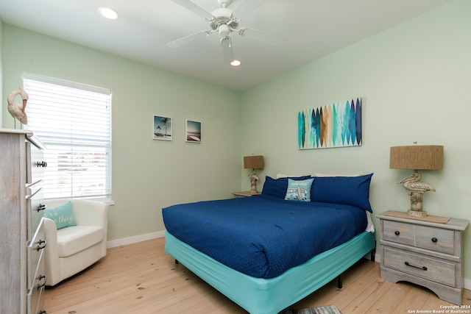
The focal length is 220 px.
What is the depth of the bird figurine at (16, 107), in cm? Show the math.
Endpoints: (22, 88), (21, 124)
True size ≈ 22.3 cm
Apparent size = √((22 - 21)² + (124 - 88)²) = 36 px
Distance = focal length · true size / apparent size = 220 · 22.3 / 36 = 136.3 cm
